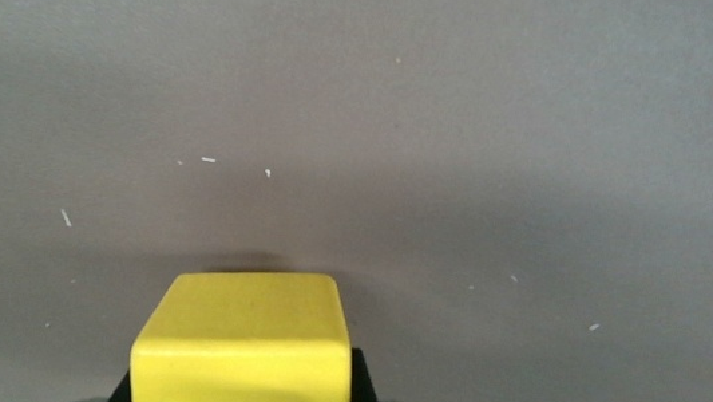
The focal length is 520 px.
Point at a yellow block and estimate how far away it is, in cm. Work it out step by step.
Pixel: (242, 354)
Opposite edges: (133, 390), (349, 390)
Size in pixels = 349 - 133 = 216 px
Physical size ≈ 5.0 cm
Depth = focal length · physical size / size in pixels = 520 · 5.0 / 216 = 12.0 cm
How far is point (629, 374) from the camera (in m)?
0.189
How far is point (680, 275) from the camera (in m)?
0.180
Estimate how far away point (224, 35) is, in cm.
16.3
